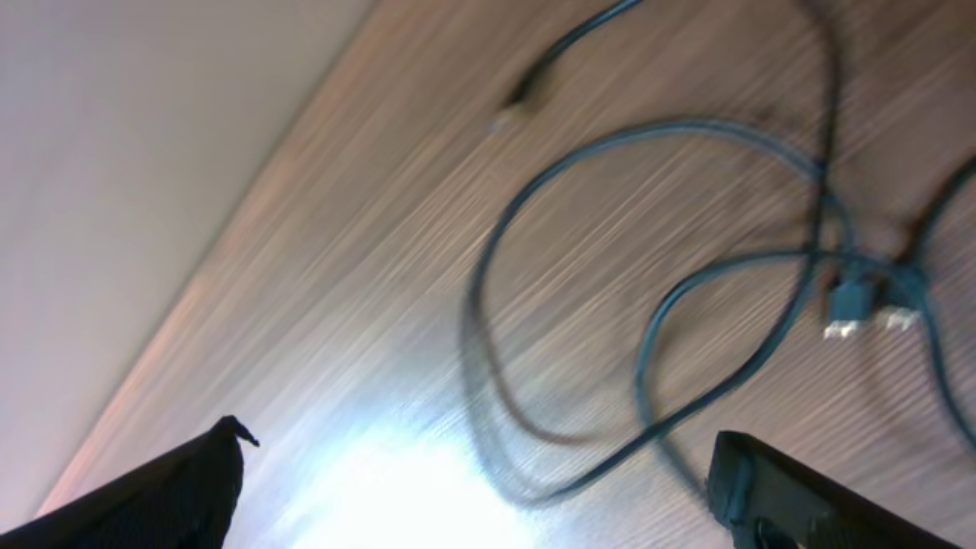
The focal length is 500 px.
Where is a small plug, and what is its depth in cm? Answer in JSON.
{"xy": [851, 292], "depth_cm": 22.4}
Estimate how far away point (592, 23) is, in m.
0.277
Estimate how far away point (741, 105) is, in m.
0.245
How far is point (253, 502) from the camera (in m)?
0.397
